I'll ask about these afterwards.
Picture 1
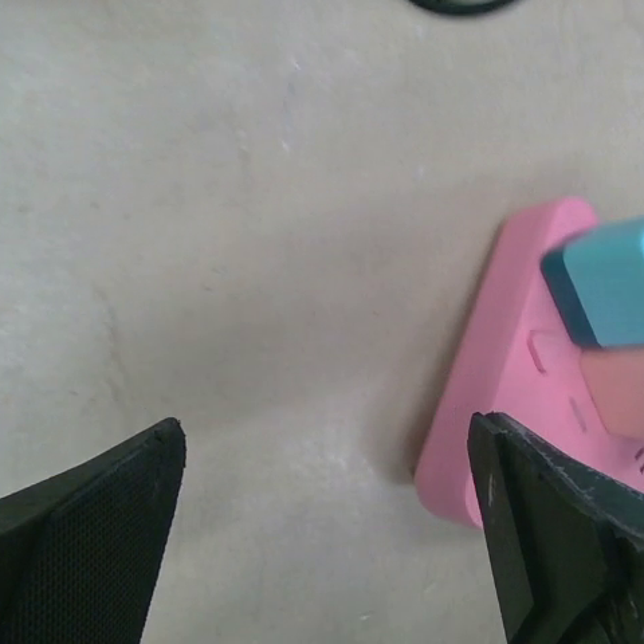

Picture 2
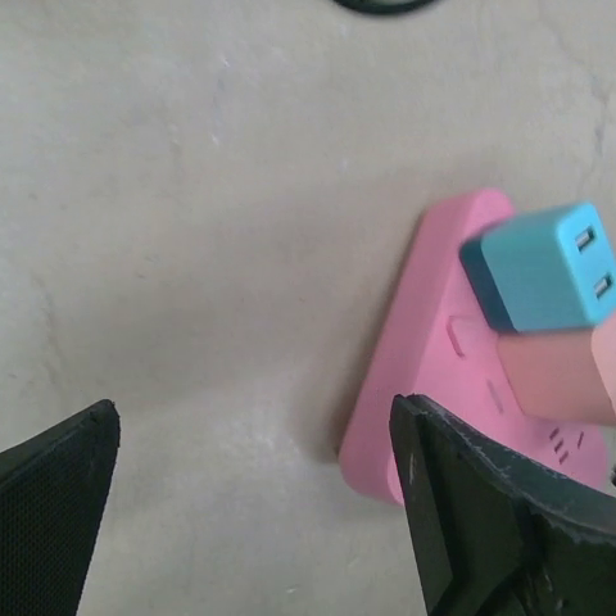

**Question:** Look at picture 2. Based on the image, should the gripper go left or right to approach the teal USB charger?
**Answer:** Right.

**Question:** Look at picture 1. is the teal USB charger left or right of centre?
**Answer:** Right.

